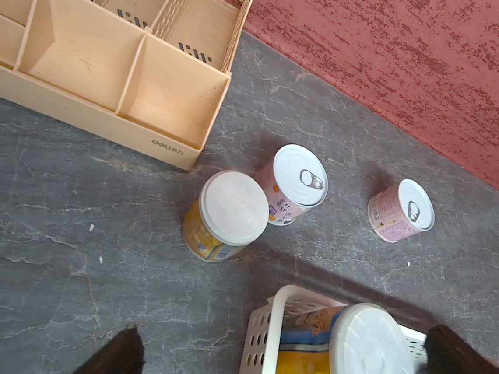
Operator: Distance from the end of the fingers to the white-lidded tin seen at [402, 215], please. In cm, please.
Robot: 36.1 cm
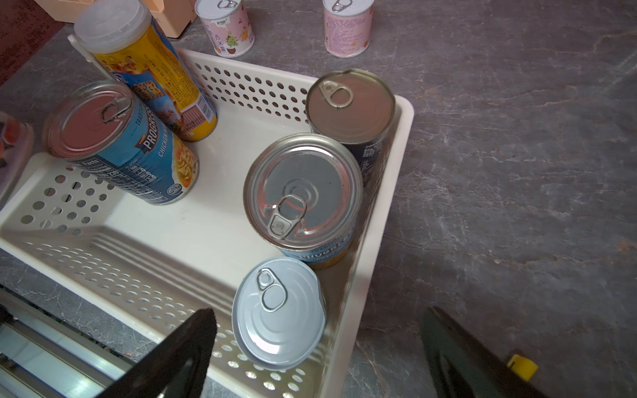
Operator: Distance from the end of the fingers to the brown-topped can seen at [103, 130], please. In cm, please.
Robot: 24.9 cm
